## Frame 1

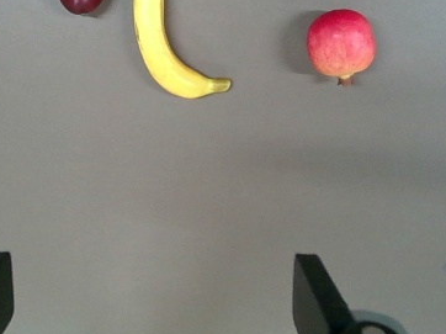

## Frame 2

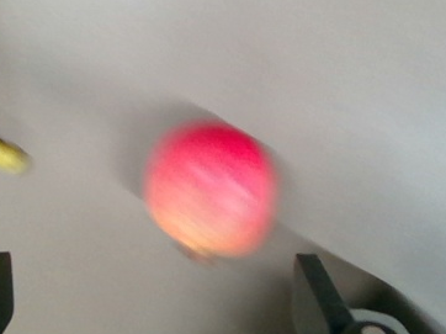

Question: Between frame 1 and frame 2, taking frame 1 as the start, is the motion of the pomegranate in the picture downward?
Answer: yes

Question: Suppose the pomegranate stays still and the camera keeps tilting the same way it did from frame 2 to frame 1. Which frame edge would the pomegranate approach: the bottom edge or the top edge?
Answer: the top edge

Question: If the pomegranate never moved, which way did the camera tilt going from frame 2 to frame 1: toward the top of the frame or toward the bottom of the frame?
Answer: toward the bottom of the frame

